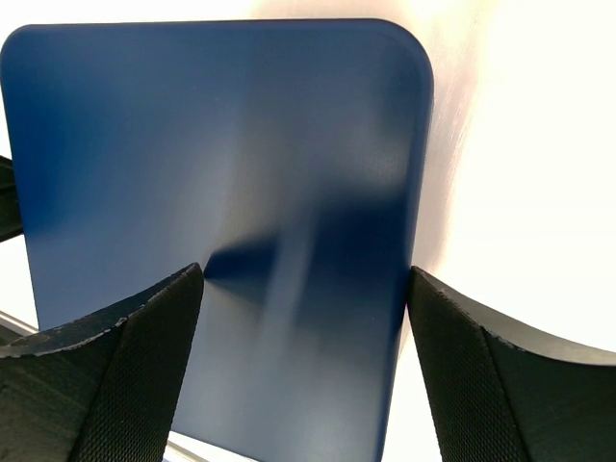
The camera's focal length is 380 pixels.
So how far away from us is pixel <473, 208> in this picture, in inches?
7.1 inches
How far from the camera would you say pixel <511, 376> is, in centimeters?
7.2 centimeters
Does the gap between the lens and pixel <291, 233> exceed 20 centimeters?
nope
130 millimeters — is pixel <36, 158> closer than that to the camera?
nope
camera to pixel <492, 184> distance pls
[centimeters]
17.4 centimeters
